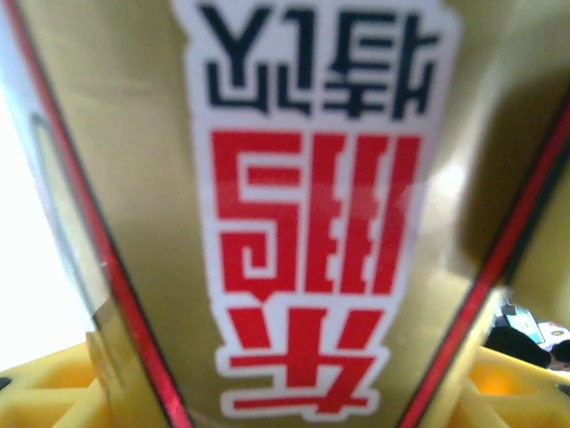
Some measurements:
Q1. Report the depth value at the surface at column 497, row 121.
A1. about 4.0 cm

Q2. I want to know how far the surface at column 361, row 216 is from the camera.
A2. about 4.4 cm

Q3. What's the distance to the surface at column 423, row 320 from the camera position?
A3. about 5.0 cm

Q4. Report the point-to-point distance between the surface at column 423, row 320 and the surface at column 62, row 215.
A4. about 5.2 cm

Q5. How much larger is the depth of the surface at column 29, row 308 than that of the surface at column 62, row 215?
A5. about 23.1 cm

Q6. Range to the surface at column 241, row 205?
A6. about 4.4 cm

